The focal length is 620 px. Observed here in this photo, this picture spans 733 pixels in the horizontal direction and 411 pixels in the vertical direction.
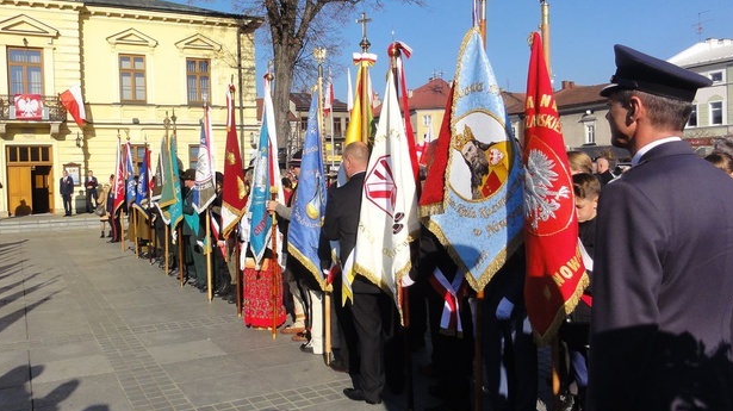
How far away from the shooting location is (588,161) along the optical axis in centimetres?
512

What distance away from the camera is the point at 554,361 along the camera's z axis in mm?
3987

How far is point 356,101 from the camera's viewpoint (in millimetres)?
6374

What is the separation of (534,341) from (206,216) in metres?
6.06

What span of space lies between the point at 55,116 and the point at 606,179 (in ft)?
91.0

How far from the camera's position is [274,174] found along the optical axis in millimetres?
7284

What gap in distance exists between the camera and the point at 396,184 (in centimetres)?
489

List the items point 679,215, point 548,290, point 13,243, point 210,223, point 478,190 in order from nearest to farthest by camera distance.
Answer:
point 679,215 < point 548,290 < point 478,190 < point 210,223 < point 13,243

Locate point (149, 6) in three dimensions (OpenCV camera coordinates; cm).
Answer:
(-1134, -1041, 3184)

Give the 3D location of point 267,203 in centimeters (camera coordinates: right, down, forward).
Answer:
(-115, -3, 714)

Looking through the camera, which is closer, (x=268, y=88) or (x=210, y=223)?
(x=268, y=88)

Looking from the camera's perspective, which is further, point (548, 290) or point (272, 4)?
point (272, 4)

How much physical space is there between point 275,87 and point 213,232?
12.3 metres

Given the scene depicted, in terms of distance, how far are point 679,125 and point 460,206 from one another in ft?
7.87

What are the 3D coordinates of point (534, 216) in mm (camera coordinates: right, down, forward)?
(980, 62, 3665)

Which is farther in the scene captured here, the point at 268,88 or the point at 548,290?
the point at 268,88

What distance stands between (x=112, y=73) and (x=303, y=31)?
1428 centimetres

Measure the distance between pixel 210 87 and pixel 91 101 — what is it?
613cm

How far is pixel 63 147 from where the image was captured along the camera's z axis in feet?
96.8

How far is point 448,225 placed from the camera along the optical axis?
4.41 metres

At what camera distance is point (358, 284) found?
507 centimetres

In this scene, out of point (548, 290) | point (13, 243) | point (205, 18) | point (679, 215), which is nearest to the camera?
point (679, 215)

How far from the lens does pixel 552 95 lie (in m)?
3.79
